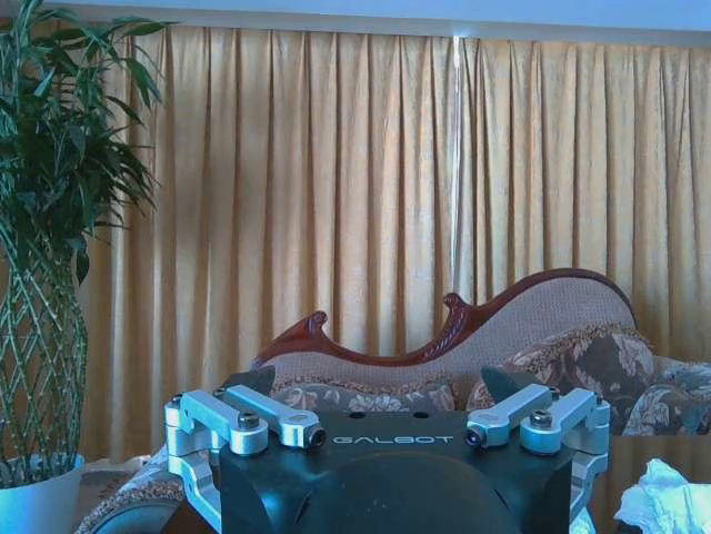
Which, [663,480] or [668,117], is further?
[668,117]

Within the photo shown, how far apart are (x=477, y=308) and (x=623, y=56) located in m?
1.82

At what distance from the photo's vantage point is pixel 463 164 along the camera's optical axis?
2365 mm

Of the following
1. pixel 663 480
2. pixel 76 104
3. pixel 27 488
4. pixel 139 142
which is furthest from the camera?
pixel 139 142

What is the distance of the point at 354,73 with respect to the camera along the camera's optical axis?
7.674 ft

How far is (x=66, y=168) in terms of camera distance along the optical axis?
5.016 feet

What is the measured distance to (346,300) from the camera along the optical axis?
2320mm

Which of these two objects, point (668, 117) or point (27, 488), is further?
point (668, 117)

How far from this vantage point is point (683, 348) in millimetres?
2460

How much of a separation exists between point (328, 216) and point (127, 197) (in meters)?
1.03

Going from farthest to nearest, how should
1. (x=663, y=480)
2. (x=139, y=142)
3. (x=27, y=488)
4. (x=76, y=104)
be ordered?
(x=139, y=142) > (x=76, y=104) > (x=27, y=488) > (x=663, y=480)

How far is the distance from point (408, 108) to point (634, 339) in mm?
1551

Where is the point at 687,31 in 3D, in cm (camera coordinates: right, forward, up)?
(175.2, 231.5, 127.9)

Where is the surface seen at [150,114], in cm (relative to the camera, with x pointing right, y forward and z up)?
(-106.5, 224.8, 81.9)

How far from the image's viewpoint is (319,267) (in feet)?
7.62

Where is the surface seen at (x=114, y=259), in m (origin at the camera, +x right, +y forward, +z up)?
(-1.241, 2.237, 0.067)

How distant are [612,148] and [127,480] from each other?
3131 millimetres

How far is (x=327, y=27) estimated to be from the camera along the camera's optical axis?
2296mm

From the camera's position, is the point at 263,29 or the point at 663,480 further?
the point at 263,29

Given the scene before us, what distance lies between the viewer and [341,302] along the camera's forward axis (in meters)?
2.33

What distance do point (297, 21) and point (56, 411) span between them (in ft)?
6.81

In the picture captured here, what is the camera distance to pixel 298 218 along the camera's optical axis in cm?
231.7

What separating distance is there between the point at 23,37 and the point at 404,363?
5.993 feet
